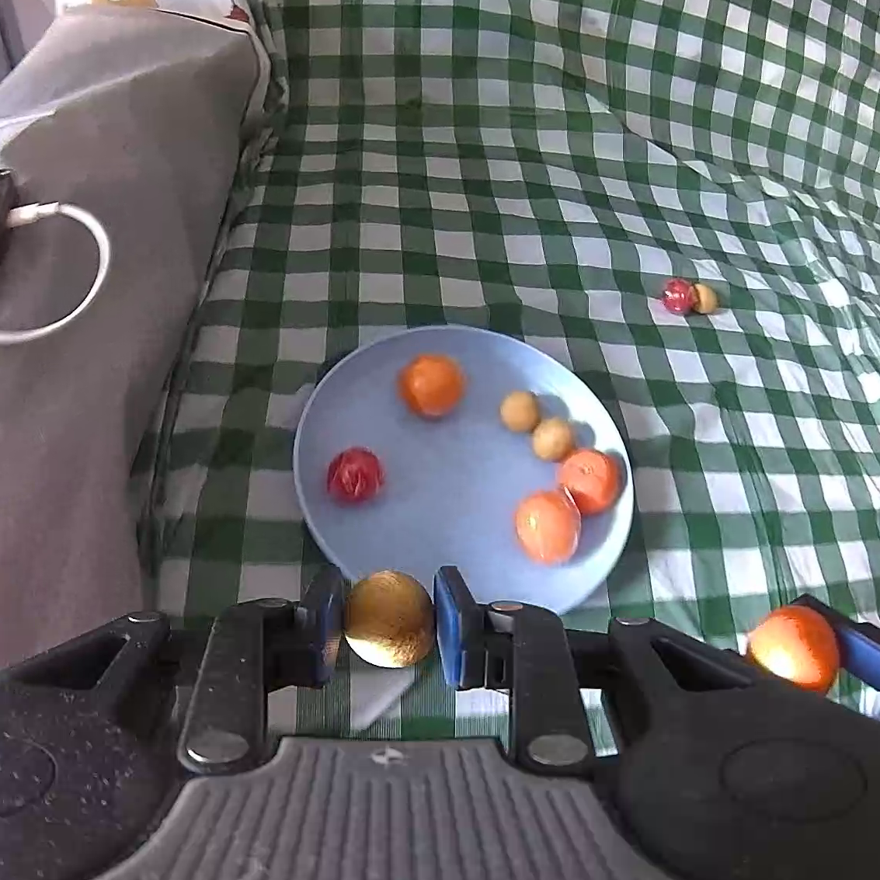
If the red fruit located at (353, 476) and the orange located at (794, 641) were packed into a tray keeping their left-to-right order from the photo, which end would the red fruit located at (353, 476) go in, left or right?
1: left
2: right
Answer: 1
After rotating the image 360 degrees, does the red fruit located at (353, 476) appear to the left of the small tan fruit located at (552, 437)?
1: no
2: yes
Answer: 2
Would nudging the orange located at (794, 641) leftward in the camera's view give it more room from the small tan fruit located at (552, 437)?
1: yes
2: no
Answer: 2
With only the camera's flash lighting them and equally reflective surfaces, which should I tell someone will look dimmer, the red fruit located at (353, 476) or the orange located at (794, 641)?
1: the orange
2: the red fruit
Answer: 2
